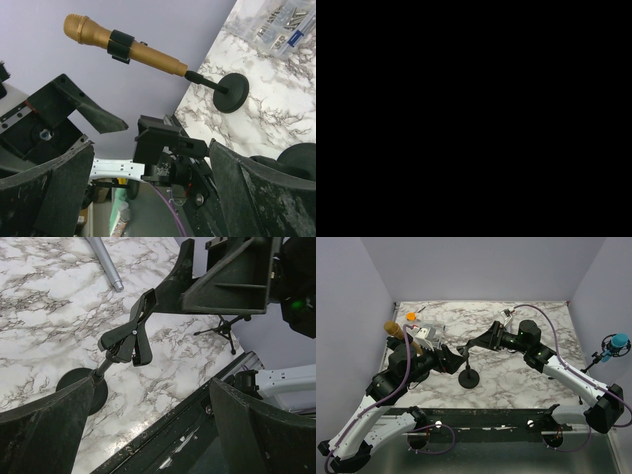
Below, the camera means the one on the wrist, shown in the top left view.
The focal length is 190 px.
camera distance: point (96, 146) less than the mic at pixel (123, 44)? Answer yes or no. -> no
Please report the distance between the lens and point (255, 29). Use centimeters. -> It's 50.0 centimeters away.
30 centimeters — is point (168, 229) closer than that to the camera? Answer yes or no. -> no
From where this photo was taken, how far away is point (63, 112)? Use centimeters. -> Looks like 26.5 centimeters.
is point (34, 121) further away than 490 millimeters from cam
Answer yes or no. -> no
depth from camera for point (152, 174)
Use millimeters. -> Around 500 millimeters.
